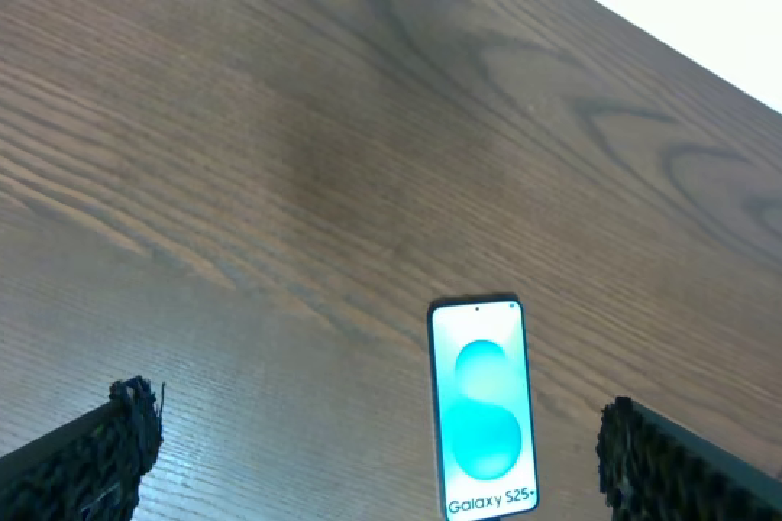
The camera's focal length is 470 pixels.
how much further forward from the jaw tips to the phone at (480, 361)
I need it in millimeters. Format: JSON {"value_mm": 210}
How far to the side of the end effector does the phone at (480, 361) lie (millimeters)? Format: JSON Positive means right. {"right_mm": 76}
